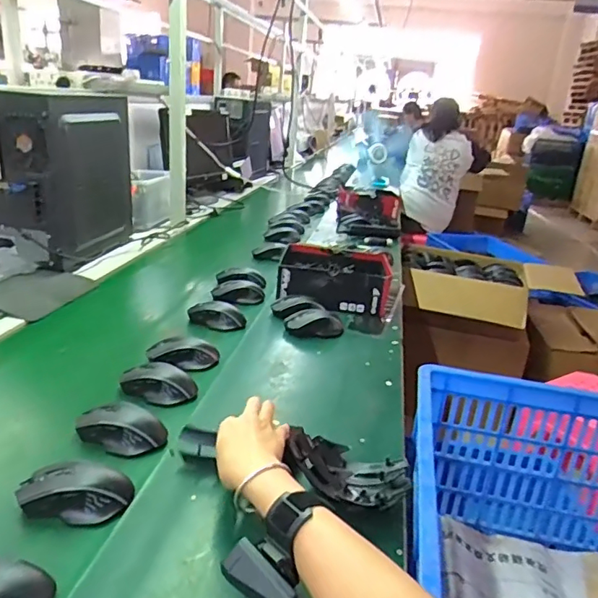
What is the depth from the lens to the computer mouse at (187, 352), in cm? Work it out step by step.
Edges: (153, 344), (218, 363)
Actual size across the view ≈ 11.6 cm
Apparent size = sqrt((218 - 153)^2 + (363 - 344)^2) = 68 px
Focal length ≈ 520 px
Distance = focal length * actual size / apparent size = 520 * 11.6 / 68 = 88.7 cm
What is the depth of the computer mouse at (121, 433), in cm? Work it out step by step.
Edges: (85, 412), (163, 448)
Actual size across the view ≈ 11.2 cm
Apparent size = sqrt((163 - 85)^2 + (448 - 412)^2) = 86 px
Distance = focal length * actual size / apparent size = 520 * 11.2 / 86 = 67.7 cm
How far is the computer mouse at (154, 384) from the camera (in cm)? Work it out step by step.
Edges: (119, 379), (198, 392)
Actual size across the view ≈ 12.2 cm
Apparent size = sqrt((198 - 119)^2 + (392 - 379)^2) = 80 px
Distance = focal length * actual size / apparent size = 520 * 12.2 / 80 = 79.3 cm
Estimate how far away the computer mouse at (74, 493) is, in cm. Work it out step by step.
Edges: (15, 493), (134, 493)
Actual size across the view ≈ 13.2 cm
Apparent size = 134 - 15 = 119 px
Distance = focal length * actual size / apparent size = 520 * 13.2 / 119 = 57.7 cm
